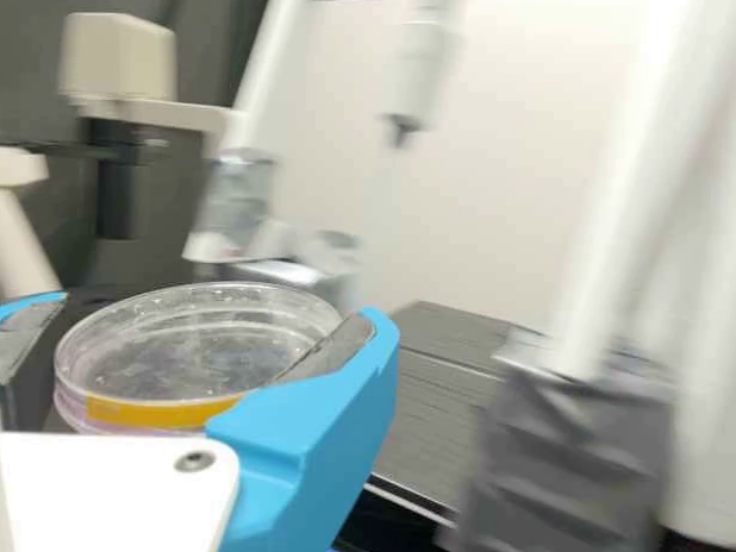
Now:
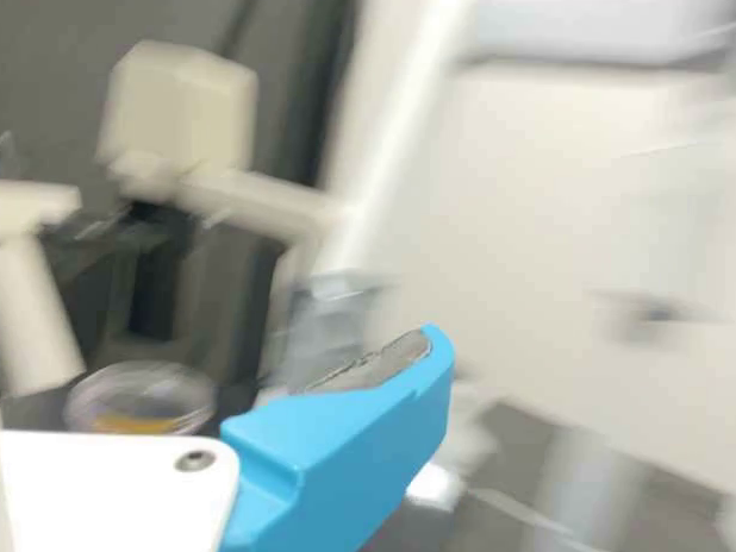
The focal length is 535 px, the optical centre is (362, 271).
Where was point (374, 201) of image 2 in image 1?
[254, 95]
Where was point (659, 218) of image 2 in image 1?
[399, 64]
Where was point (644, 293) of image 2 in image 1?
[392, 109]
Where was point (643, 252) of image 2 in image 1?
[392, 86]
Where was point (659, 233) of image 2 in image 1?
[399, 73]
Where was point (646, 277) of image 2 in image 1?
[393, 100]
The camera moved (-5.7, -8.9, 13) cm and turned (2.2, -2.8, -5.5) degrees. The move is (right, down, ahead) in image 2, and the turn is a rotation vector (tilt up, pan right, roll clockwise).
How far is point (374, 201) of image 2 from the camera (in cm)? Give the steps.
Same point in image 1: (254, 95)
Lens distortion: small
With the camera's turn undone = (254, 95) rotated by (-2.2, 2.8, 5.5) degrees = (298, 111)
Parallax in y = 111 - 201 = -90 px
Pixels from centre = 111 - 271 = -160 px
Depth = (focal length · move down - pixels from centre · move ahead) / parallax = (535 · (-8.9) - (-160) · 13) / (-90) = (-4761.5 - (-2080)) / (-90) = -2681.5 / (-90) = 29.8 cm
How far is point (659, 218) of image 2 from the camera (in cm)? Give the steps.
Same point in image 1: (399, 64)
Lens distortion: small
With the camera's turn undone = (399, 64) rotated by (-2.2, 2.8, 5.5) degrees = (443, 92)
Parallax in x = 443 - 659 = -216 px
Pixels from centre = 443 - 362 = 81 px
Depth = (focal length · move right - pixels from centre · move ahead) / parallax = (535 · (-5.7) - 81 · 13) / (-216) = (-3049.5 - 1053) / (-216) = -4102.5 / (-216) = 19.0 cm
